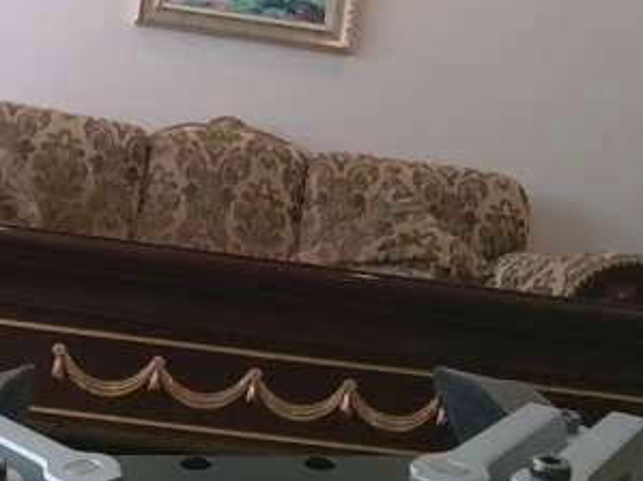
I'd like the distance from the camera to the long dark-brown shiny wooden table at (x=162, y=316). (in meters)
0.94
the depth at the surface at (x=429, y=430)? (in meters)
1.00
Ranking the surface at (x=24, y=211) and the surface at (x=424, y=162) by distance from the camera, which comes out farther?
surface at (x=424, y=162)
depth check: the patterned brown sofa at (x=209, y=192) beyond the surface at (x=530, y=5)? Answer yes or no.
no
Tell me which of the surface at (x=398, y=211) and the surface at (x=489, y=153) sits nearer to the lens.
surface at (x=398, y=211)
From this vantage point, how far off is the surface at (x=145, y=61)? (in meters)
3.01
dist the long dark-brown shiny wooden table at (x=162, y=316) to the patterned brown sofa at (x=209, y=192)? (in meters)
1.83
